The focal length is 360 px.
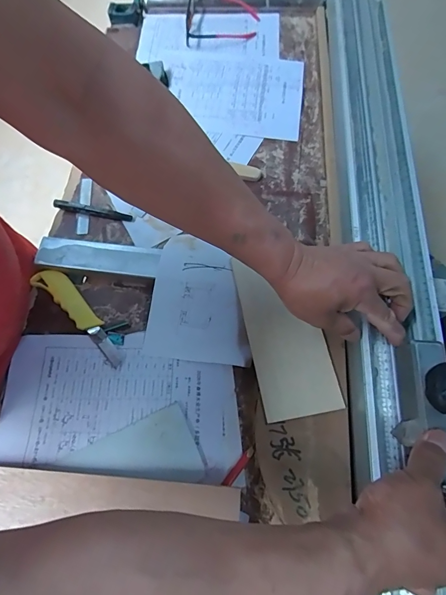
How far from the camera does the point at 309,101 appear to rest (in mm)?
681

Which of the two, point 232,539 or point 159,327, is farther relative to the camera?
point 159,327

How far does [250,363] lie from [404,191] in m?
0.314

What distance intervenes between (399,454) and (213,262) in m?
0.327

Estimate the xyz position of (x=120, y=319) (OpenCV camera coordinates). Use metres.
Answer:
(-0.153, 0.032, 0.539)

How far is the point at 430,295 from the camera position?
1.422 feet

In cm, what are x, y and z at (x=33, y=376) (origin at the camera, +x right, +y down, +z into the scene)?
(-26.6, 11.0, 50.6)

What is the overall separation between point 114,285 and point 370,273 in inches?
14.59

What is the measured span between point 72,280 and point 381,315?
440 millimetres

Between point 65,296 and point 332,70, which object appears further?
point 332,70

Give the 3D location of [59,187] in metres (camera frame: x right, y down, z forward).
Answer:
(-0.763, -0.513, 1.665)

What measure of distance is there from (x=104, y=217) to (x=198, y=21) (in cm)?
52.7

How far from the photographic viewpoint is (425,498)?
0.281 metres

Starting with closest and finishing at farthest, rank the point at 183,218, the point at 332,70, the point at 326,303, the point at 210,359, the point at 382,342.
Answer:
1. the point at 183,218
2. the point at 326,303
3. the point at 382,342
4. the point at 210,359
5. the point at 332,70

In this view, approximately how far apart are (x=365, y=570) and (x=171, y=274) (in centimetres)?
39.6

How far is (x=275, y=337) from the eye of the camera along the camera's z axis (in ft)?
1.617

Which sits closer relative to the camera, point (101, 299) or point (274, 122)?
point (101, 299)

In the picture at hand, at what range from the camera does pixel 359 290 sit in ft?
1.209

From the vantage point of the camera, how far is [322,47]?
2.405ft

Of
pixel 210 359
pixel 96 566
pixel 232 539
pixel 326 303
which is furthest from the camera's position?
pixel 210 359

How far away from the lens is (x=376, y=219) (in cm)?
48.5

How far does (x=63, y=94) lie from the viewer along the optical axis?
9.84 inches

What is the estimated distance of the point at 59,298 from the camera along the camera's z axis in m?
0.535
